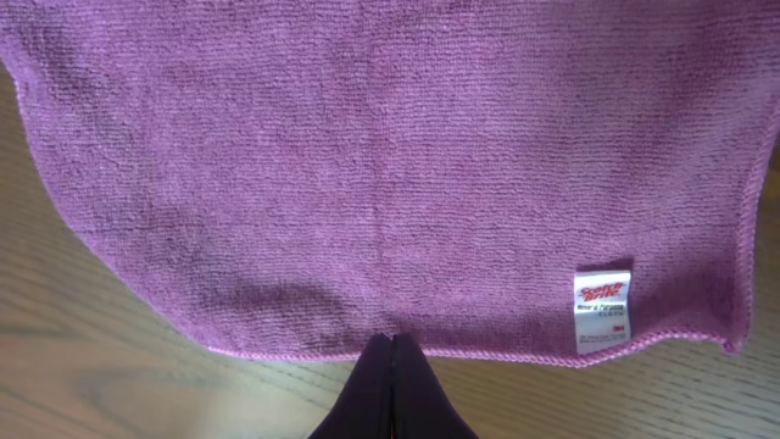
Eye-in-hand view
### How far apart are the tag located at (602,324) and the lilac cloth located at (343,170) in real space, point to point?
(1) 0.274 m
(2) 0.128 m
2

